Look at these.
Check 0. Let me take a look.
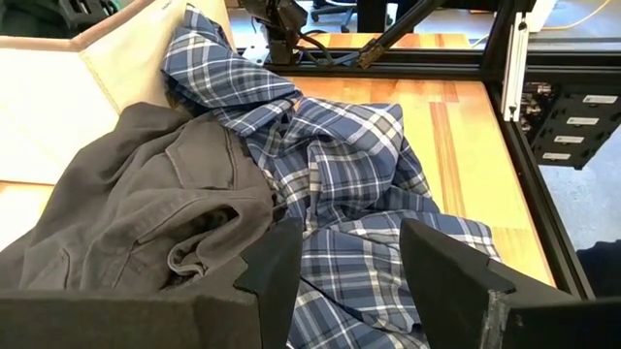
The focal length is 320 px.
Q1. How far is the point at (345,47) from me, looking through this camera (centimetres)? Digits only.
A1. 64.9

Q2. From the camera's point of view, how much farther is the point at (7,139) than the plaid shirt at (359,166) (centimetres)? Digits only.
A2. 10.9

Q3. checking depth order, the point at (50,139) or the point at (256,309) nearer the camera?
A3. point at (256,309)

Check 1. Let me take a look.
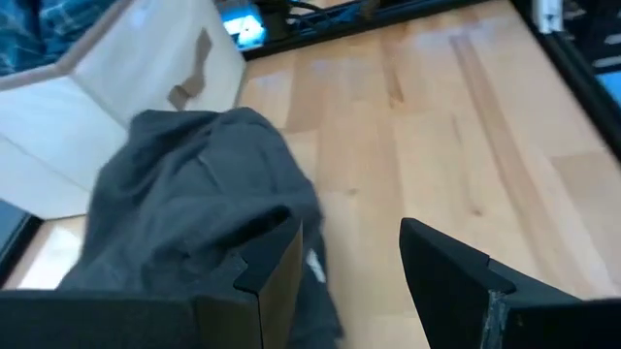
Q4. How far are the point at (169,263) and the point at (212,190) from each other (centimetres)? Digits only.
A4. 5.6

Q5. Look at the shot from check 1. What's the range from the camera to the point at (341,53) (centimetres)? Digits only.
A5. 51.1

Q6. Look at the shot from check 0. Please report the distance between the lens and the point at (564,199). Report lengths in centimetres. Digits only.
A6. 130.4

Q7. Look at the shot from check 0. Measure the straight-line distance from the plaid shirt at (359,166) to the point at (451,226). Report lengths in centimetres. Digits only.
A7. 8.8

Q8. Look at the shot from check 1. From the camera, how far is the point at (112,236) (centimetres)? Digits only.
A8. 25.9

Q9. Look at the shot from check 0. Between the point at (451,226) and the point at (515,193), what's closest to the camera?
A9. point at (451,226)

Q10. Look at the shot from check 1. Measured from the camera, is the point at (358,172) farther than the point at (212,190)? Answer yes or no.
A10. yes

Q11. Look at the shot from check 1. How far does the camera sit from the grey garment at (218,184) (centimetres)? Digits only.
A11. 22.6

